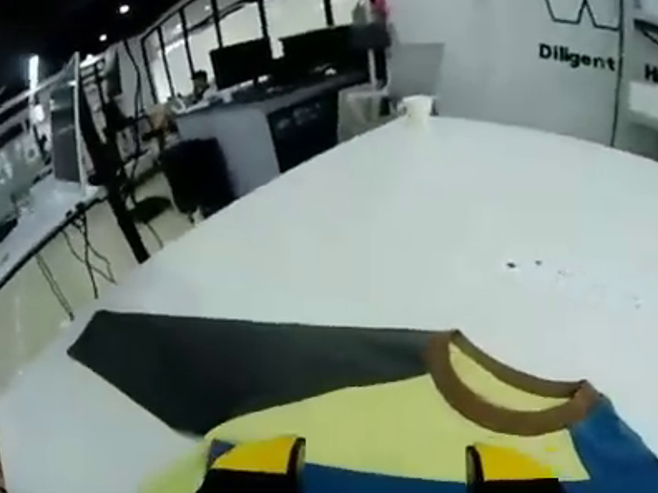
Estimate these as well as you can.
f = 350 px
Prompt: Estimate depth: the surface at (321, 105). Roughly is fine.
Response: 2.20 meters

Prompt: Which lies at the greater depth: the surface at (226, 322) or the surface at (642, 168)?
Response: the surface at (642, 168)

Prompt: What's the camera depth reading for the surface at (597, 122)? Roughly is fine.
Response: 1.74 meters

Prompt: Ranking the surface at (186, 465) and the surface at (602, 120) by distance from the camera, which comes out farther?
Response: the surface at (602, 120)

